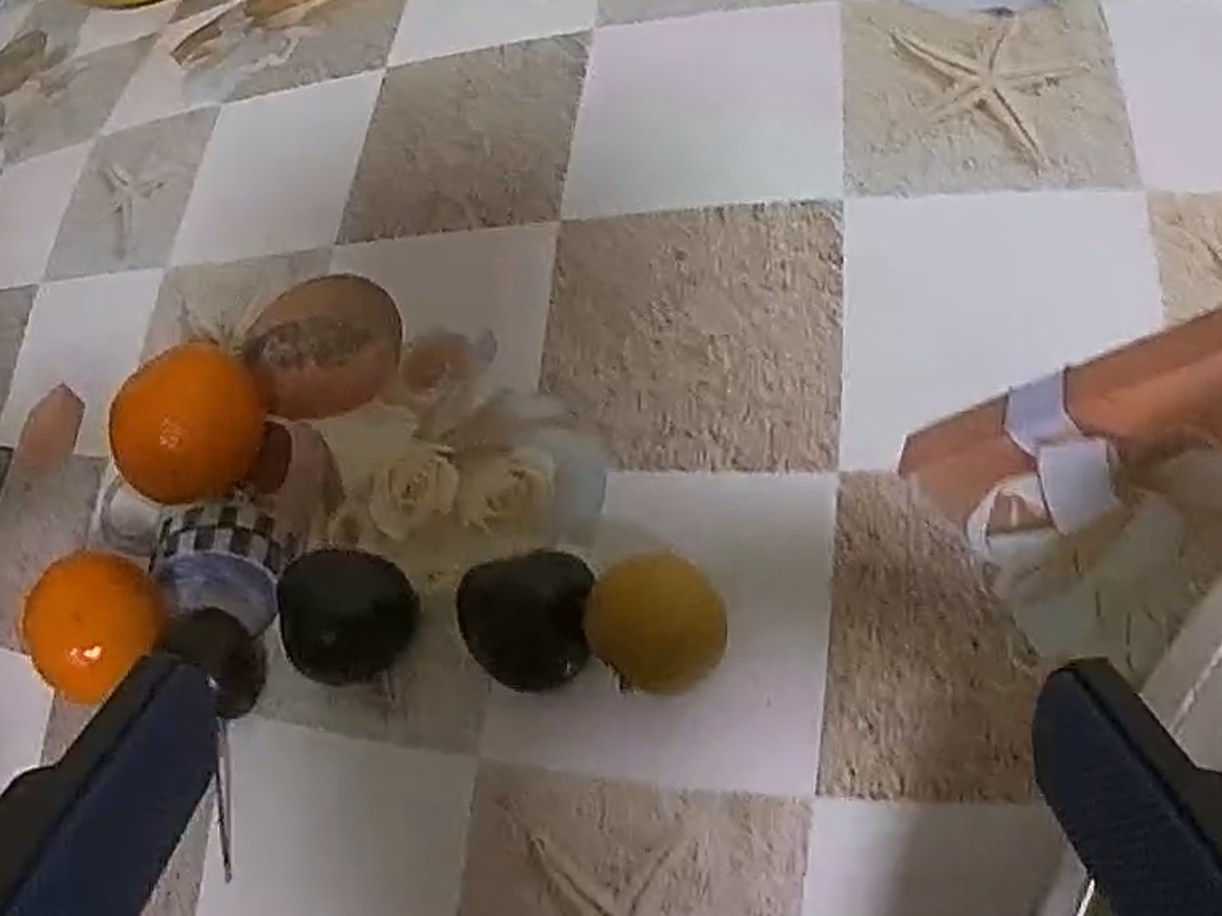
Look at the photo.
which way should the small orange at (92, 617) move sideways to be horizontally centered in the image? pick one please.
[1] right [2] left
1
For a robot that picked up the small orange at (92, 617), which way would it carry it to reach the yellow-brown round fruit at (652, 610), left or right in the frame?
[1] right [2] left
1
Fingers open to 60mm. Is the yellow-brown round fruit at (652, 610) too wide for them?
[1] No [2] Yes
1
